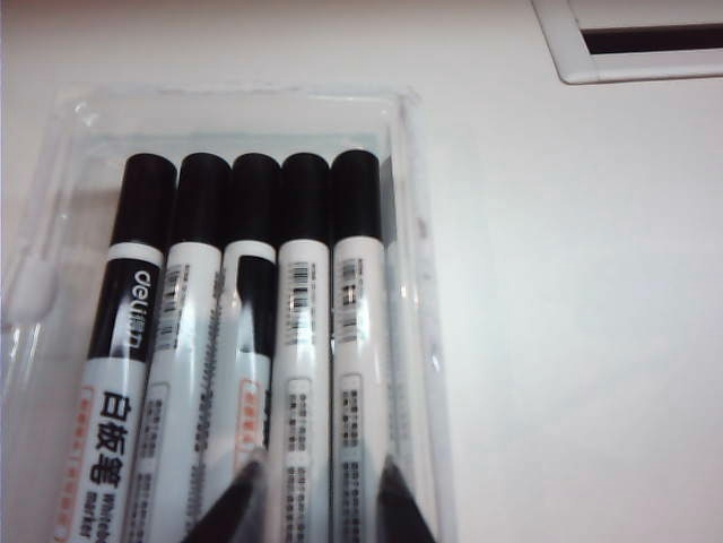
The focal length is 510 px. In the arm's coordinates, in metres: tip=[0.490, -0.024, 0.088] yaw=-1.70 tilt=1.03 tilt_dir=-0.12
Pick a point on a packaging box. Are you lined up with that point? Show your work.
Packaging box: pixel (409, 136)
Going straight down, the gripper lands at: (330, 496)
Error right in the image ≈ 0.020 m
Error up in the image ≈ 0.122 m
Image right, in the arm's axes = (cos(yaw), sin(yaw)) = (cos(-1.70), sin(-1.70)) = (-0.129, -0.992)
Image up, in the arm's axes = (-sin(yaw), cos(yaw)) = (0.992, -0.129)
Move = error right · image right + error up · image up = 0.020 · (-0.129, -0.992) + 0.122 · (0.992, -0.129) = (0.118, -0.036) m
Target = tip + move = (0.490, -0.024) + (0.118, -0.036) = (0.608, -0.060) m
Length of the move = √(0.118² + (-0.036)²) = 0.123 m
Lined up (within 0.02 m)? 0.123 ≥ 0.02, so no
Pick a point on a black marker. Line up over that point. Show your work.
Black marker: pixel (358, 284)
Going straight down, the gripper lands at: (330, 496)
Error right in the image ≈ 0.004 m
Error up in the image ≈ 0.053 m
Image right, in the arm's axes = (cos(yaw), sin(yaw)) = (cos(-1.70), sin(-1.70)) = (-0.129, -0.992)
Image up, in the arm's axes = (-sin(yaw), cos(yaw)) = (0.992, -0.129)
Move = error right · image right + error up · image up = 0.004 · (-0.129, -0.992) + 0.053 · (0.992, -0.129) = (0.052, -0.011) m
Target = tip + move = (0.490, -0.024) + (0.052, -0.011) = (0.542, -0.035) m
Length of the move = √(0.052² + (-0.011)²) = 0.053 m
Already lined up (within 0.02 m)? 0.053 ≥ 0.02, so no
